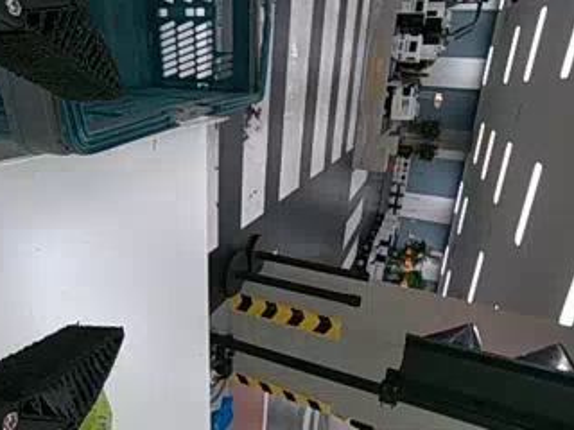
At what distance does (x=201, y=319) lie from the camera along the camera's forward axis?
0.761 meters

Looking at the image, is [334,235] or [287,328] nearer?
[287,328]

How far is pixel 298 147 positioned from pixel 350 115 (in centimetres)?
236.6

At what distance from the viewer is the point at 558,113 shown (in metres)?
5.320

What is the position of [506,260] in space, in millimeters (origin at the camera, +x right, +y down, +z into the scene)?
(3513, 736, 6370)

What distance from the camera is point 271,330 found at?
272.6cm

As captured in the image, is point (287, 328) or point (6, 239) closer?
point (6, 239)

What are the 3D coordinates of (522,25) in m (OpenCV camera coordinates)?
(5.157, -4.154, 8.674)

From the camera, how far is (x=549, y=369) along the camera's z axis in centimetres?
155.1

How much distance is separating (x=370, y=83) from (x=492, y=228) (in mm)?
3894

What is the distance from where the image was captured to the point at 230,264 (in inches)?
103.25

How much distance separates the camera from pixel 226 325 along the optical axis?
2.808 metres

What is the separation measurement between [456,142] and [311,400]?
516.98 inches

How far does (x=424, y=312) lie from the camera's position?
9.277ft

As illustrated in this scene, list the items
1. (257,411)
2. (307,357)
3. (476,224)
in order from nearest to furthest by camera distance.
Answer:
(307,357) < (257,411) < (476,224)

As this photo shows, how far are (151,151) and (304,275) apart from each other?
2861mm

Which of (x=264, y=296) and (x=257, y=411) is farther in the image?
(x=257, y=411)

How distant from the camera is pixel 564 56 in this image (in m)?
5.494

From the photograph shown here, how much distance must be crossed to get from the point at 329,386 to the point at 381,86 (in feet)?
19.037

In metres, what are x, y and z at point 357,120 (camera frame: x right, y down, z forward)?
(1.160, -1.556, 6.472)

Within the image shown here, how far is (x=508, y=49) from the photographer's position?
9890 millimetres

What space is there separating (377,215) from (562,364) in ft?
38.671

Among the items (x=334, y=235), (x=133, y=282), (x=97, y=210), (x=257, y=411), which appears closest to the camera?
(x=97, y=210)
